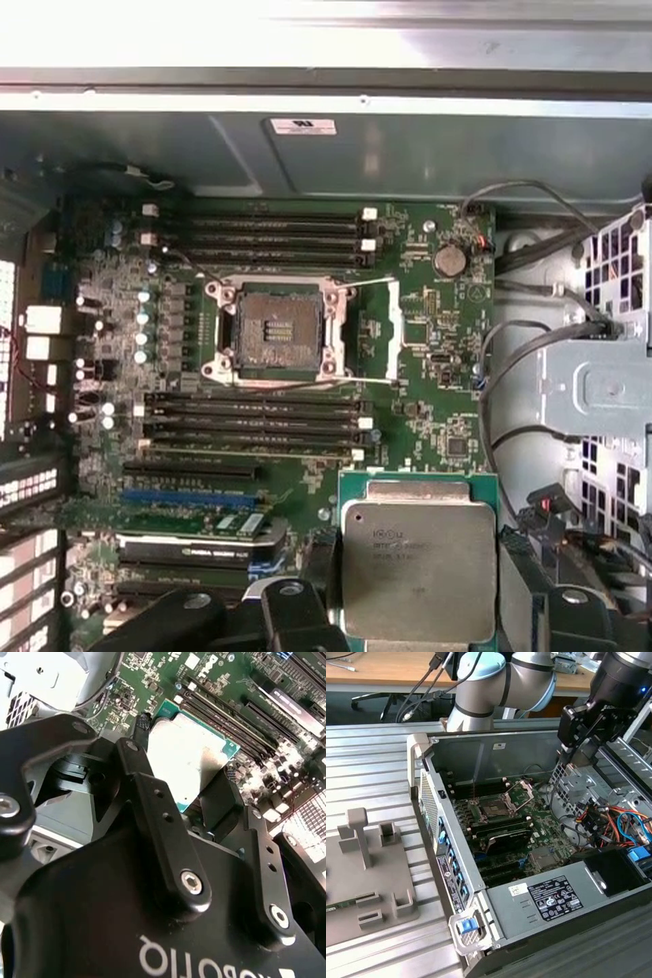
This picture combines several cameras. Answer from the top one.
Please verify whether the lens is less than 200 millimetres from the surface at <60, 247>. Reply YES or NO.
NO
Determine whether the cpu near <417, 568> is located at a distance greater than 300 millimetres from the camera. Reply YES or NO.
NO
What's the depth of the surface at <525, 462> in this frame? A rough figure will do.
358 millimetres
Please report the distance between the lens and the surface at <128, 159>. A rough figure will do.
326 millimetres
